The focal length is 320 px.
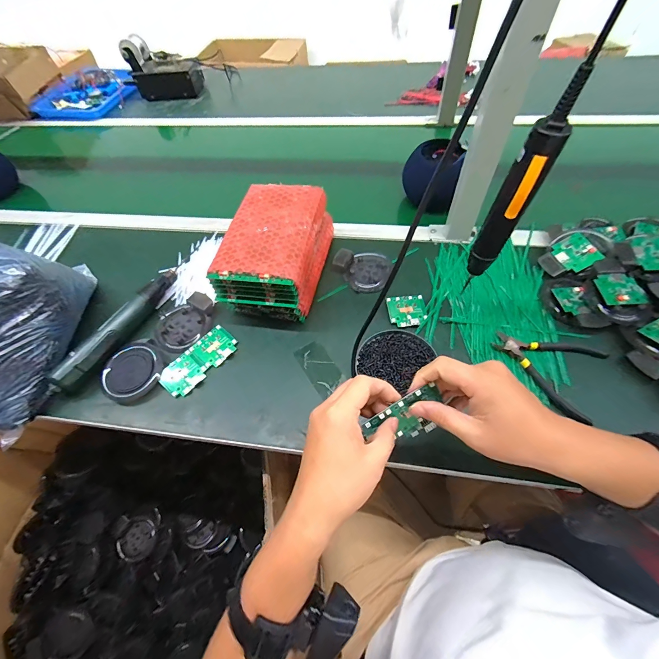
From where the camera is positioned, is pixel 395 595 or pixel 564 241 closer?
pixel 395 595

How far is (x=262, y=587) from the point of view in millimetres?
253

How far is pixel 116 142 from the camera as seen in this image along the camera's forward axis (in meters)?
1.091

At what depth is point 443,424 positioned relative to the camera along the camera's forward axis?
30.0 cm

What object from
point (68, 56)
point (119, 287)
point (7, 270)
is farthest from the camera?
point (68, 56)

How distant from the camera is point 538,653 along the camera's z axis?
23.6cm

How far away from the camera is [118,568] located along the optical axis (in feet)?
2.336

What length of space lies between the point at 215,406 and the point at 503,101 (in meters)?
0.559

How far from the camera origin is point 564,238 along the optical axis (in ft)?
1.747

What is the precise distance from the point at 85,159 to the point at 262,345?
3.635ft

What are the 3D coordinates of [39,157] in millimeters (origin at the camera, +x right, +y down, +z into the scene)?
(-924, -548, 1012)

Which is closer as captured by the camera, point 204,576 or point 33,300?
point 33,300

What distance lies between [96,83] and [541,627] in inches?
64.21

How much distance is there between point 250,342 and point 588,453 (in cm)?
42.2

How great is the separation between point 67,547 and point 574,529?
3.092 feet

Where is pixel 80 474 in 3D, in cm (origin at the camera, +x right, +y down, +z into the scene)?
(-56.5, 33.0, 72.3)

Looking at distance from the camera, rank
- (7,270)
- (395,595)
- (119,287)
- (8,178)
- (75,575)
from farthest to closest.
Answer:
(8,178) > (75,575) > (119,287) > (395,595) > (7,270)

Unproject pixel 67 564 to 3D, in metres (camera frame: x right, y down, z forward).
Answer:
(-0.564, 0.506, 0.684)

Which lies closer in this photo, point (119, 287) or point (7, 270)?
point (7, 270)

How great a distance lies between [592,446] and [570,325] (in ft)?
0.855

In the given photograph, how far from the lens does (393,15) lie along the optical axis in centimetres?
195.1

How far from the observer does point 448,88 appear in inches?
30.84

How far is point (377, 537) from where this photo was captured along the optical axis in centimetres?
51.9
